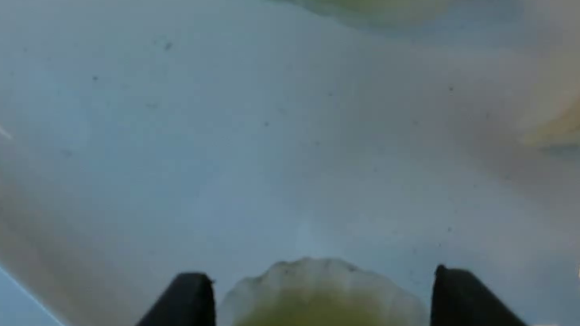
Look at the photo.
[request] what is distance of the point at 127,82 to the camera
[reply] 16 centimeters
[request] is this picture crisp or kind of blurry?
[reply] it's kind of blurry and soft, without much fine detail.
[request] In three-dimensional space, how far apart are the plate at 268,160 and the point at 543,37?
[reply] 6 centimeters
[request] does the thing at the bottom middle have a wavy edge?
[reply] yes, it does
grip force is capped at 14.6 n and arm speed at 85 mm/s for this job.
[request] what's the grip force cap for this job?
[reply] 14.6 n
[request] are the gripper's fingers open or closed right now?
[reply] the gripper is open, with its two fingers apart.
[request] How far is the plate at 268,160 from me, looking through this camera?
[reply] 16 centimeters
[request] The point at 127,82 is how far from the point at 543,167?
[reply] 9 centimeters
